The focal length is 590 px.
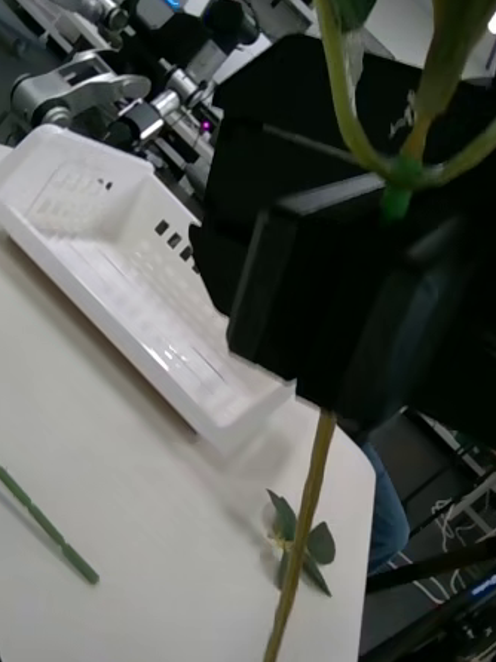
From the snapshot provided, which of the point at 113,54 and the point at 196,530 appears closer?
the point at 196,530

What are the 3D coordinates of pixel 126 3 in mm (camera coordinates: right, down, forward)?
(-419, -1138, 2108)

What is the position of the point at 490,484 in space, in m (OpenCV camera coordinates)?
(1.682, 1.066, 3.904)

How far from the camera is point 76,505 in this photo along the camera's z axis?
1.303ft

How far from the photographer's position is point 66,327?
57.4 centimetres

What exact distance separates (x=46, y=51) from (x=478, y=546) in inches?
222.03

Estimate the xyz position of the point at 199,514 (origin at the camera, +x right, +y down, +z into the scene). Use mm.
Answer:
(-41, 158, 492)

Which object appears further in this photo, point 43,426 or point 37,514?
point 43,426

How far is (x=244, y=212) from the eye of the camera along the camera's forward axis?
0.143m

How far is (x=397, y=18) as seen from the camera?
524.6cm

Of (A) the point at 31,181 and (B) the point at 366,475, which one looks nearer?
(A) the point at 31,181

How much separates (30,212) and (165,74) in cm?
163.9

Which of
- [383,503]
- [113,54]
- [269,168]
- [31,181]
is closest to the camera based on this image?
[269,168]

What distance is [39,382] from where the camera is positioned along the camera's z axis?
0.475m

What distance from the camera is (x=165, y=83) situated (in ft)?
6.886

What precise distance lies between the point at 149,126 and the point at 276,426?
148.9 centimetres

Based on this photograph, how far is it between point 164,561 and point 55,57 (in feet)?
19.504

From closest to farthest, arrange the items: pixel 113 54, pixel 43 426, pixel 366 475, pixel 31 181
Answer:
pixel 43 426
pixel 31 181
pixel 366 475
pixel 113 54

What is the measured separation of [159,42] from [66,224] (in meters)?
1.590

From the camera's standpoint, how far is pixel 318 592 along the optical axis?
0.533 meters

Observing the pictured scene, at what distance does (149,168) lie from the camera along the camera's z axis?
2.647 ft

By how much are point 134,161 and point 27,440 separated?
459 mm

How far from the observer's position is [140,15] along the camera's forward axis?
2051 millimetres
